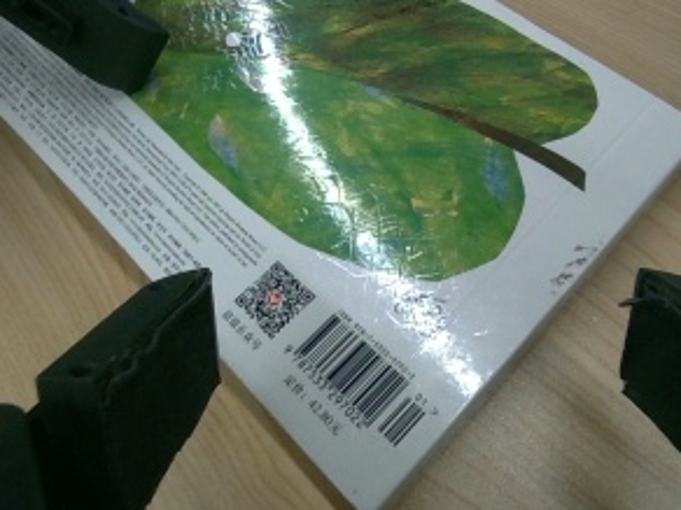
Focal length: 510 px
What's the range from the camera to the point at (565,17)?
About 180 millimetres.

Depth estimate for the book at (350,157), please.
About 139 millimetres.

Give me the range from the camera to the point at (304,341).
About 118 millimetres.

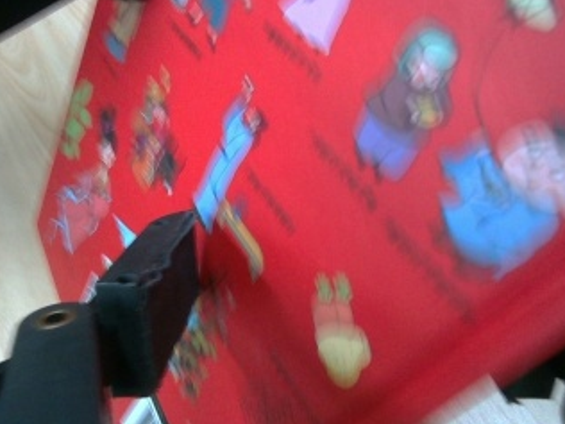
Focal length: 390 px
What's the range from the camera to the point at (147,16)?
About 136 millimetres.

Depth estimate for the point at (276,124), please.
About 101 millimetres.

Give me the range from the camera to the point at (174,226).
About 91 millimetres.

